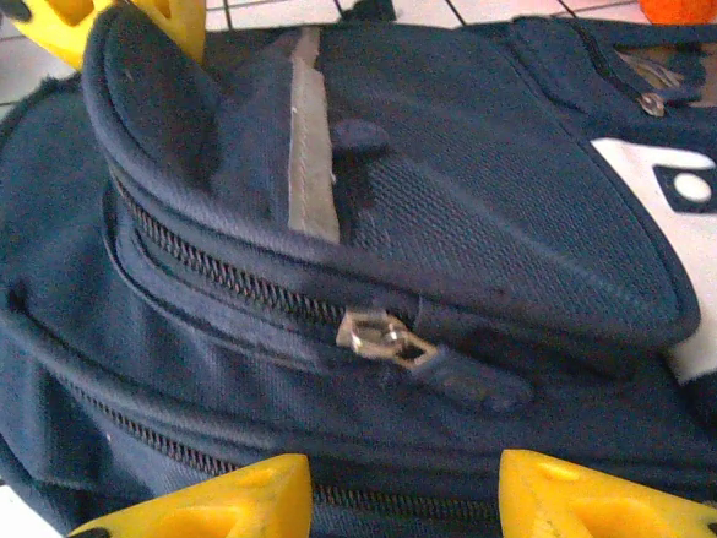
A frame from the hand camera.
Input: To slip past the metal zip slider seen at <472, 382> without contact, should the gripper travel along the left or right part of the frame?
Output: Left.
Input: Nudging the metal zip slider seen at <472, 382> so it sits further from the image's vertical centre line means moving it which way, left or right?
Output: Right.
